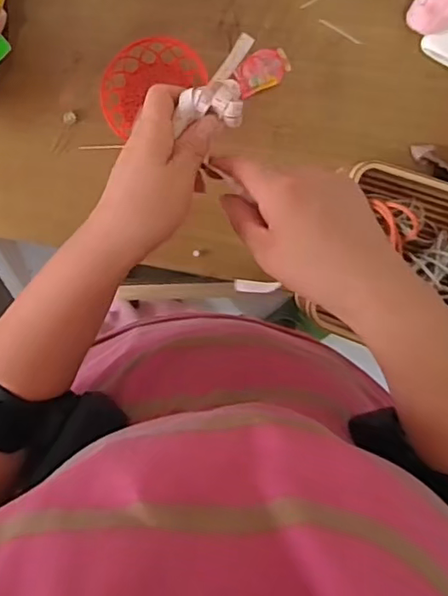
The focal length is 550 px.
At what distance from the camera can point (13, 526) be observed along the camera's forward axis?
0.27 m

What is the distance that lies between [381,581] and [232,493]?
63 mm

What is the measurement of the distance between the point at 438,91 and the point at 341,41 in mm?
134

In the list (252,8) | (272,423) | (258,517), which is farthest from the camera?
(252,8)

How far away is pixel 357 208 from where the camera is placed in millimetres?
327

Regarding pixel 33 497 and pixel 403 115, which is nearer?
pixel 33 497

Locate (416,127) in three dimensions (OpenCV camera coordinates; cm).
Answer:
(24.3, -22.4, 72.4)

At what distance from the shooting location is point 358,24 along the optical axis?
67.2cm

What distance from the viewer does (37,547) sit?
25.4cm

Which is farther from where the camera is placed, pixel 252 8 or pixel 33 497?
pixel 252 8

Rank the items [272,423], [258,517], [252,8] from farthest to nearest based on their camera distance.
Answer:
[252,8]
[272,423]
[258,517]

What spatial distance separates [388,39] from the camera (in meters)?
0.68

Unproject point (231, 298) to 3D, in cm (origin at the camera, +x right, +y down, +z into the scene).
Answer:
(1.0, -0.9, 122.4)

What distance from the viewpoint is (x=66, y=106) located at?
671 mm

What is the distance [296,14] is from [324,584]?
627 millimetres

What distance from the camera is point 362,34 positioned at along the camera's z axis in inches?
26.59

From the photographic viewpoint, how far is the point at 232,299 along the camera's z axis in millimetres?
1224

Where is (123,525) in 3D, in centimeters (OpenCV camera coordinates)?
(-4.5, 9.3, 26.2)

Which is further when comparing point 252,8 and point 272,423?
point 252,8

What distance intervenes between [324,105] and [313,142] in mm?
50

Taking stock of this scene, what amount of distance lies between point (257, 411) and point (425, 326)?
0.11 meters

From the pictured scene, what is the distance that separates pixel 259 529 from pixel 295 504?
2.0 centimetres

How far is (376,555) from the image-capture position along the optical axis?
26.9cm
